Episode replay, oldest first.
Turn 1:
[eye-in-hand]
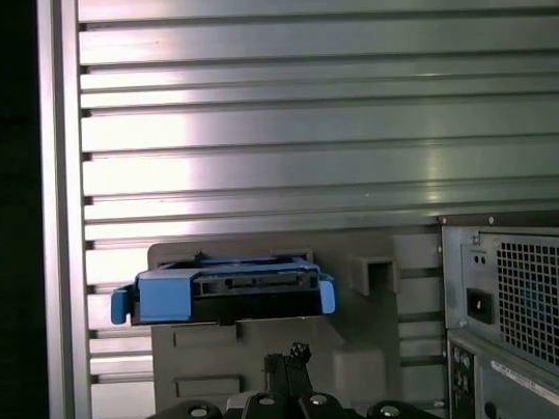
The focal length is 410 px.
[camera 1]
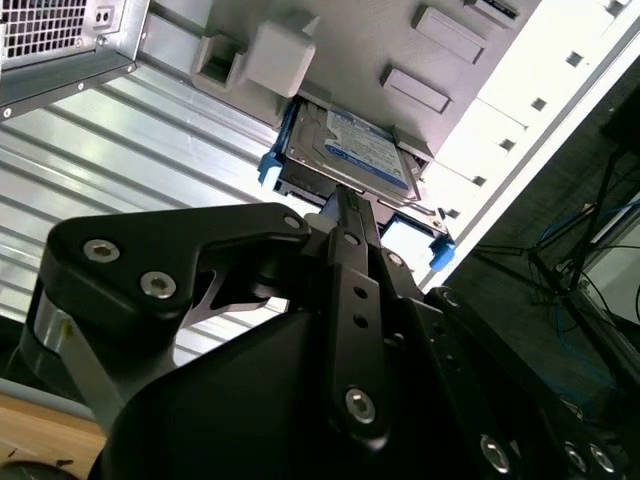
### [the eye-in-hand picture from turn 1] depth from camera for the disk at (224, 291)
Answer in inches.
8.3 inches.

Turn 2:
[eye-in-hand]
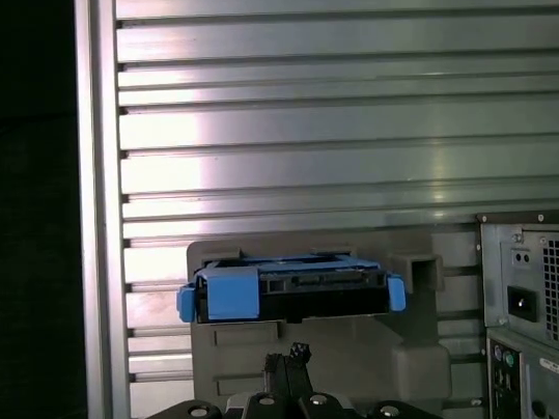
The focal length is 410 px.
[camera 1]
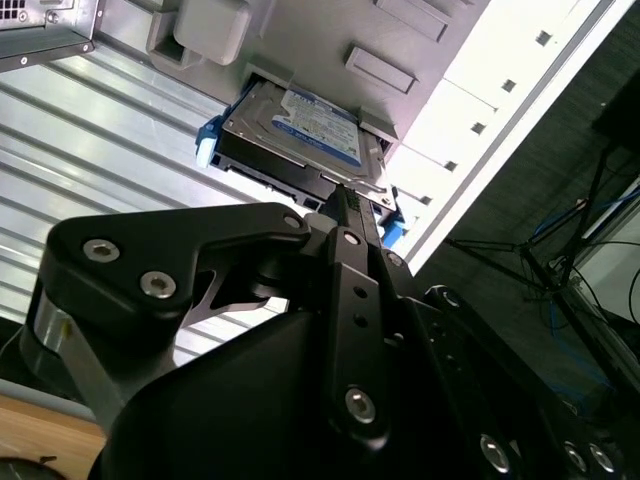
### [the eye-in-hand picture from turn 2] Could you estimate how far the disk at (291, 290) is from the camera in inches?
8.4 inches.

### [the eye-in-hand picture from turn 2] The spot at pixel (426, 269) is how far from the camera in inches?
13.6 inches.

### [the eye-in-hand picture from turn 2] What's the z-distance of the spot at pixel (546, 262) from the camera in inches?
12.3 inches.

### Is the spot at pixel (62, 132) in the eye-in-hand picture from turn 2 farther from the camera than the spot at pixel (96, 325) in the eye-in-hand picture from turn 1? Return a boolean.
True

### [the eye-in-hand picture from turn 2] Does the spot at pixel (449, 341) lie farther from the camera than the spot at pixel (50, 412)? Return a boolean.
False

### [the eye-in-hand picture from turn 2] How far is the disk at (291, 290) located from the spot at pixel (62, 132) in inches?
44.9 inches.

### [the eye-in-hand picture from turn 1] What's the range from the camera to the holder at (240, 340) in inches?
13.9 inches.

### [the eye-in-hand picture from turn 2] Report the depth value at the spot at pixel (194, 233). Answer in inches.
14.3 inches.

